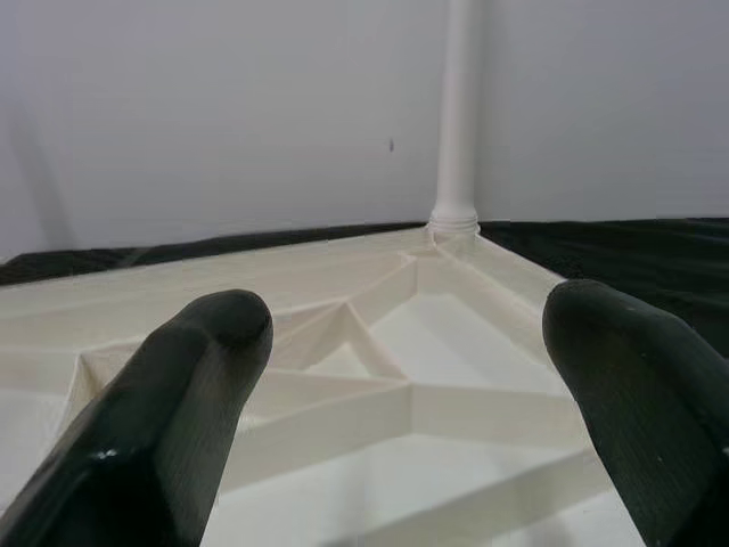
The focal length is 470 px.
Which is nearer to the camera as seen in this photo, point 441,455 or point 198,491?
point 198,491

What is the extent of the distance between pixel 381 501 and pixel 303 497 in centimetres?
3.2

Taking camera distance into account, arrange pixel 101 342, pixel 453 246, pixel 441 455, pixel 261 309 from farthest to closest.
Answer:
1. pixel 453 246
2. pixel 101 342
3. pixel 441 455
4. pixel 261 309

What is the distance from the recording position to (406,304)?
358 mm

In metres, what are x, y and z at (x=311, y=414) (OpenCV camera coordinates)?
(-0.027, 0.068, 0.220)

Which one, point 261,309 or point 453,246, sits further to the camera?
point 453,246

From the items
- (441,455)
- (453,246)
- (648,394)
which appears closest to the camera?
(648,394)

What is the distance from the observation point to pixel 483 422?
22.8cm

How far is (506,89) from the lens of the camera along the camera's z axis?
0.476 meters

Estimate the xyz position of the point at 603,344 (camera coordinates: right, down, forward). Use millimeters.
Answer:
(41, 13, 80)

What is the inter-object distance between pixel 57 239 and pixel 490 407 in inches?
18.96

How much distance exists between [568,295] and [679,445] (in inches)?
1.38

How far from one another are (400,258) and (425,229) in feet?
0.389

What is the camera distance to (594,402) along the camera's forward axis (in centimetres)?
8.5

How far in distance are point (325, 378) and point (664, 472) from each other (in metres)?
0.197

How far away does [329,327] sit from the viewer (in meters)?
0.315

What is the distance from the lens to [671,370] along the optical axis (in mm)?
64

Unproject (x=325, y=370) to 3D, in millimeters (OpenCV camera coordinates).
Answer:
(-26, 61, 286)

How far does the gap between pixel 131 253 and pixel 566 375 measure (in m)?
0.489

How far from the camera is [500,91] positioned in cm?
47.7

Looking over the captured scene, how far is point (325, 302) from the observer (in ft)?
1.161

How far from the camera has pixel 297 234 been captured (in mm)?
520

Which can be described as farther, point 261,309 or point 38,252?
point 38,252
